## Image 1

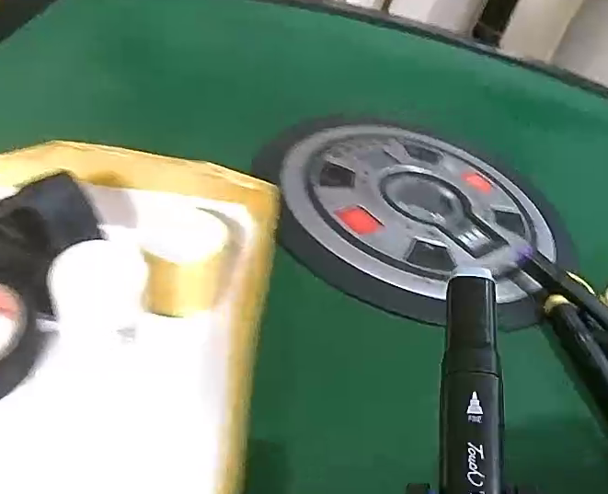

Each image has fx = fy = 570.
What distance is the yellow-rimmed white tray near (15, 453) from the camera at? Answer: 18.6cm
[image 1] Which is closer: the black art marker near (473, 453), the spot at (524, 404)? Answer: The black art marker near (473, 453)
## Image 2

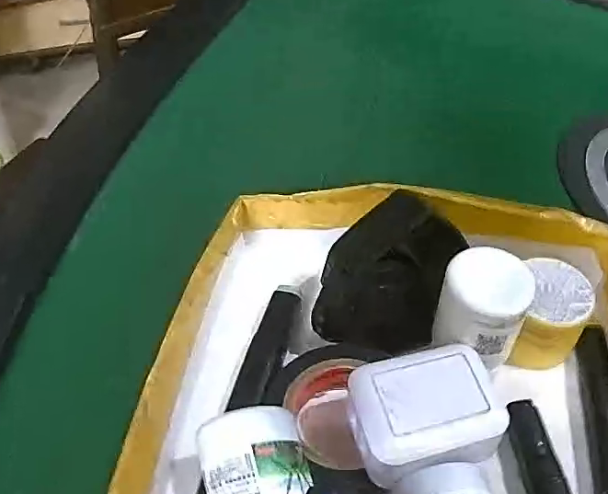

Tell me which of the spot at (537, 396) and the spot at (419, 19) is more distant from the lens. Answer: The spot at (419, 19)
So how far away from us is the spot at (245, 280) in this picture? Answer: 24.8cm
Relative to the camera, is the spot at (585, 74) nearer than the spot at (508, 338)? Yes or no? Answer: No
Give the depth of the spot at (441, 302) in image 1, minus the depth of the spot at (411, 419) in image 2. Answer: 13.6cm
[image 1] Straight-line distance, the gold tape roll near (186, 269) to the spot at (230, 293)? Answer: 3.0cm
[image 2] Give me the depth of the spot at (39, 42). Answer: 195.1cm
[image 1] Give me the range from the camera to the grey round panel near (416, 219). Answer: 35.4cm
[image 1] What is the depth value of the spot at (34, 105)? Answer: 38.4cm
